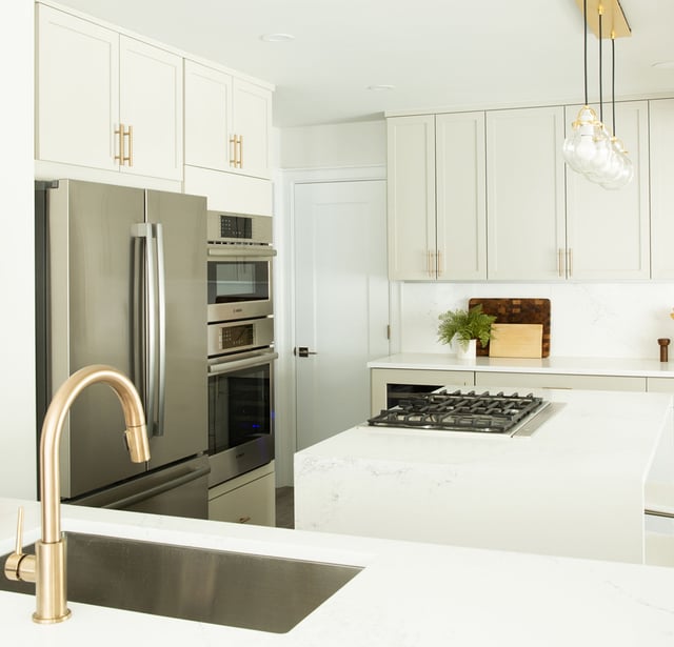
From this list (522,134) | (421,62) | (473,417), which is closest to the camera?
(473,417)

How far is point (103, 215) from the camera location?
309cm

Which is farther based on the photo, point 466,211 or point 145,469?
point 466,211

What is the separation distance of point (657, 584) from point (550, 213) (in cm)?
379

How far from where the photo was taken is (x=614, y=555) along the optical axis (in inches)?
82.0

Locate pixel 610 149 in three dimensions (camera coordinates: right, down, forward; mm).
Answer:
(837, -532, 2652)

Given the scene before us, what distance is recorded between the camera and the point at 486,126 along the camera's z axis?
4.97 m

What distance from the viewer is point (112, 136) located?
340 centimetres

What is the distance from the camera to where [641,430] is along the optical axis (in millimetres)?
2652

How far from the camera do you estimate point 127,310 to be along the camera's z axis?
321 cm

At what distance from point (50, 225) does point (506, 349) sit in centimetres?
303

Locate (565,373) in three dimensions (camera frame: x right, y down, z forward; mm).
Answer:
(1206, 267, 4582)

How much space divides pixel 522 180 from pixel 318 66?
4.81ft

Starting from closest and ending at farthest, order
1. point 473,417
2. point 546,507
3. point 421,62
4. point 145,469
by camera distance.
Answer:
1. point 546,507
2. point 473,417
3. point 145,469
4. point 421,62

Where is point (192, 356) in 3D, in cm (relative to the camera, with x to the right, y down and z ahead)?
(-61, 14, 362)

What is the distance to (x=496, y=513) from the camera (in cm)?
216

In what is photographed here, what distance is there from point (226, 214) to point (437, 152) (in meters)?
1.58

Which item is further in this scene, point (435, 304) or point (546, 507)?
point (435, 304)

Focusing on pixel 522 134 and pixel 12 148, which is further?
pixel 522 134

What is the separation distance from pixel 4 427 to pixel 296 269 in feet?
11.9

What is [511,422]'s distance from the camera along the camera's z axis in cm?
262

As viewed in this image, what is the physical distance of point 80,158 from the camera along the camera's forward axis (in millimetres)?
3238

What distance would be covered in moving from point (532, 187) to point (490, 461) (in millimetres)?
3022
